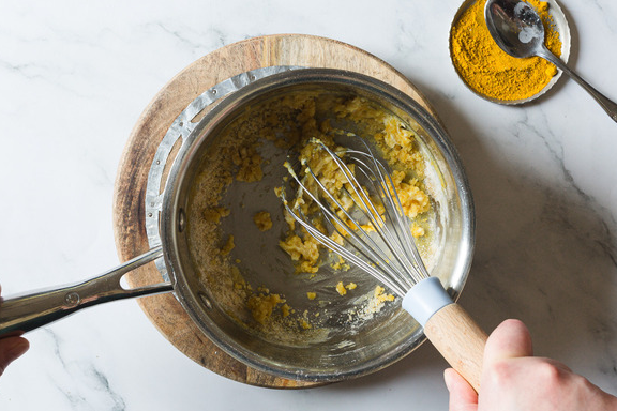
need width of the round wooden board
I need it in centimetres. Round it.
19 centimetres or so.

What is the distance between the camera and the metal spoon? I need it in centimetres. Round it.
I'd say 47 centimetres.

